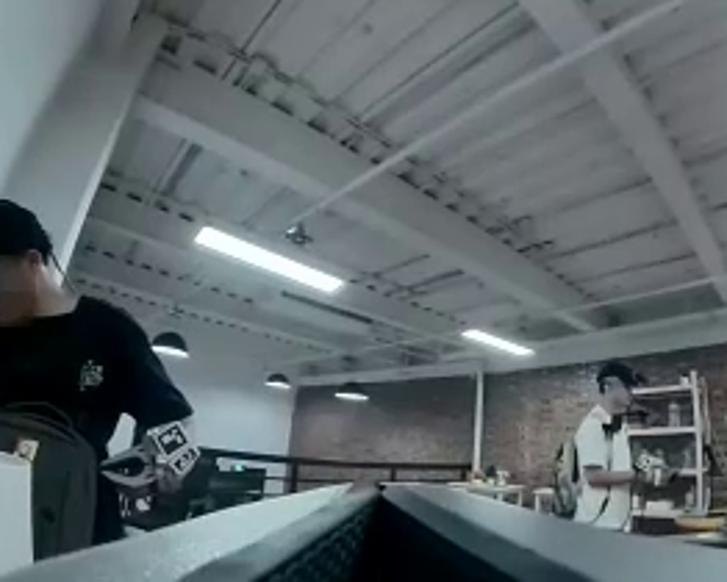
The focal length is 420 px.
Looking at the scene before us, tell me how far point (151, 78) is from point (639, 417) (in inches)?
208.97

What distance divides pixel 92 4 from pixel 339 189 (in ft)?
5.234

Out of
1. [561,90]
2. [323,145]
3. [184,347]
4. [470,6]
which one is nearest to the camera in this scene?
[470,6]

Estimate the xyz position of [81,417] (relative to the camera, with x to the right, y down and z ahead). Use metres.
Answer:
(-0.624, 0.281, 0.809)

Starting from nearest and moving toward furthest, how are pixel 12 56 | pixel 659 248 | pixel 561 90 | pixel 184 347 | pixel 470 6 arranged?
pixel 12 56 < pixel 470 6 < pixel 561 90 < pixel 659 248 < pixel 184 347

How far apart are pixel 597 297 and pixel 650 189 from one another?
207.6cm

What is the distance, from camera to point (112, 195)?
3635mm

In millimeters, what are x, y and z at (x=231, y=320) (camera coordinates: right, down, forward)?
(-1525, 338, 4719)

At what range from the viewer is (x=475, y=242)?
3.391 meters

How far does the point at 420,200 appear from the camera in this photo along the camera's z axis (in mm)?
3054

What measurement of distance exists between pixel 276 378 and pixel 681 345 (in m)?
4.744

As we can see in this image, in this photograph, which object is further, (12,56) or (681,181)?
(681,181)

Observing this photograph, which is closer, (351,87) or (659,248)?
(351,87)

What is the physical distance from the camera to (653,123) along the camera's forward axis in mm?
1750

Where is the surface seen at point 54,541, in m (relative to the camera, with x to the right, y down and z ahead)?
(-0.558, 0.454, 0.590)

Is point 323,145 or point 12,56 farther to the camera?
point 323,145

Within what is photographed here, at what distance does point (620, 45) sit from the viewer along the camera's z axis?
64.99 inches

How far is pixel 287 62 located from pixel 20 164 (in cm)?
142.1

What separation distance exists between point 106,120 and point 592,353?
5.130 m

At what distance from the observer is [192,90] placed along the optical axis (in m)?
2.043

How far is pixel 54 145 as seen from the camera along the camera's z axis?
1.323 meters

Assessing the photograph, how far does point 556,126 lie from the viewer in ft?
7.421

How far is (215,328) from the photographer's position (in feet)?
15.938
